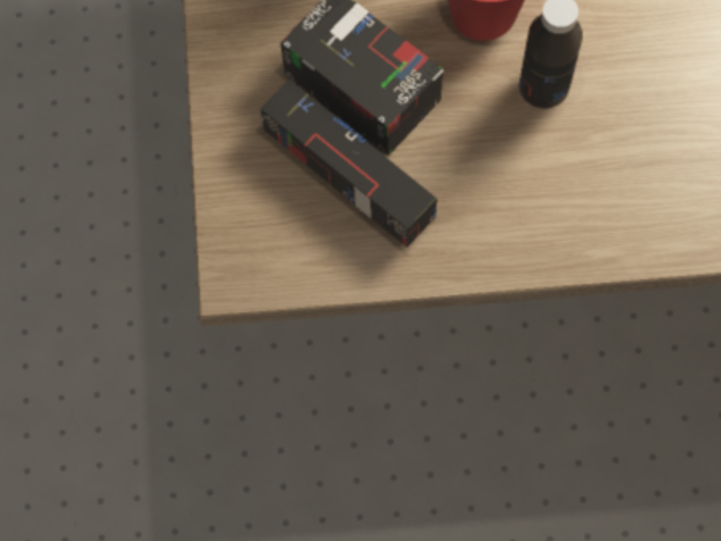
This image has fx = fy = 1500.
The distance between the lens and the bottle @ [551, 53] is 1.34 meters.
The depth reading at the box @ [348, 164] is 1.37 meters.
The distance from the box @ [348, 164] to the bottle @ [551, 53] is 0.20 meters.
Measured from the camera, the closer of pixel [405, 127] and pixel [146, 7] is pixel [405, 127].
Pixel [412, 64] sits 1.38 meters from the camera.
